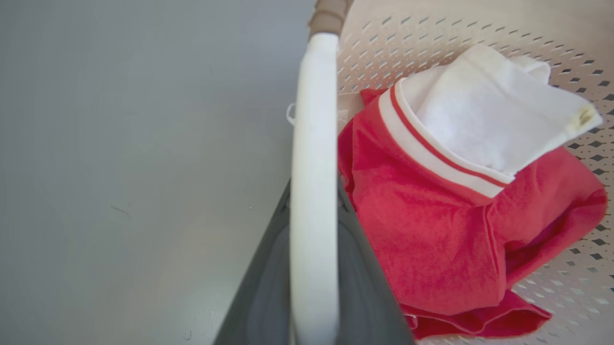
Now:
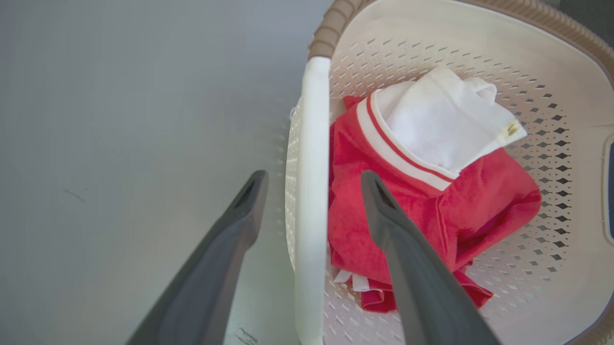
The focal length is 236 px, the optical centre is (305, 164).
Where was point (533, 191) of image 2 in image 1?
[597, 191]
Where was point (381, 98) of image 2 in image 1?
[408, 88]
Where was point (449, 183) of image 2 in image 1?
[501, 188]
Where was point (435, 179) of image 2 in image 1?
[483, 184]
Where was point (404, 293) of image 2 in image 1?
on the gripper
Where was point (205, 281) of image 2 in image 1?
on the gripper
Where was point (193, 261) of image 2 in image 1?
on the gripper
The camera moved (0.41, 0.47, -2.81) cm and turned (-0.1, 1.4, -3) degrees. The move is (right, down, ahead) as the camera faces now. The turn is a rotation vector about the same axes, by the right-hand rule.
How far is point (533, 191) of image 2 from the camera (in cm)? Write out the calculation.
Match in image 1: (597, 191)
Lens distortion: too large to triangulate
Depth by eye ≈ 15.5 cm
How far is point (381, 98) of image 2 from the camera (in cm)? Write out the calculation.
Match in image 1: (408, 88)
Lens distortion: small
Corrected for the turn = (408, 88) rotated by (0.1, -1.4, 3) degrees = (405, 94)
Shift in x = 405 - 381 = 24 px
Pixels from centre = 405 - 305 = 100 px
Depth = (focal length · move right - pixels from centre · move ahead) / shift = (236 · 0.41 - 100 · (-2.81)) / 24 = (96.76 - (-281)) / 24 = 377.76 / 24 = 15.7 cm
